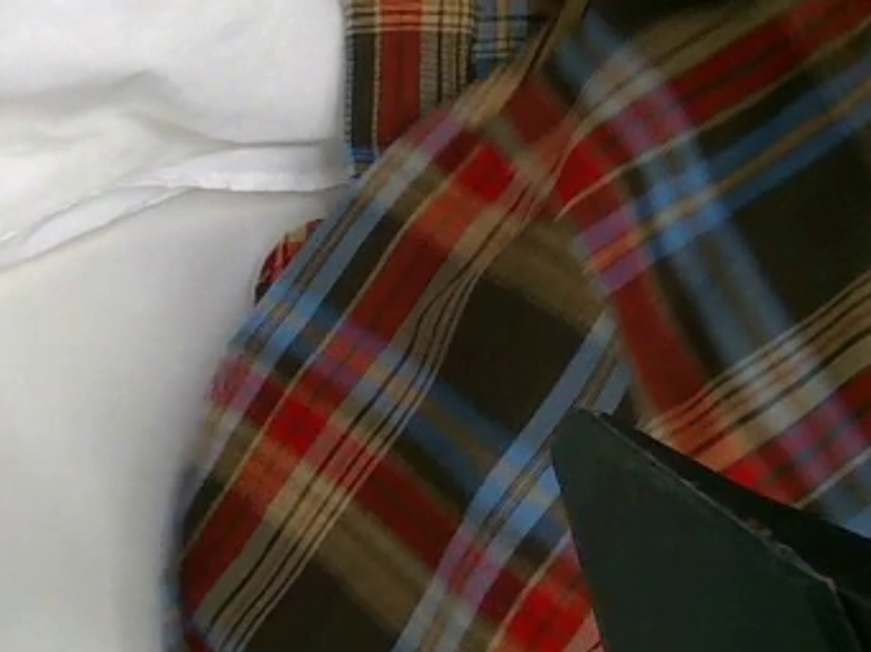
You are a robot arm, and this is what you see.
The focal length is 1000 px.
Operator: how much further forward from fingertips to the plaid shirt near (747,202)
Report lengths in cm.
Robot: 14.2
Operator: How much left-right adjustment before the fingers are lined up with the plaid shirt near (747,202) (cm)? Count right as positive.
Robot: 14.2
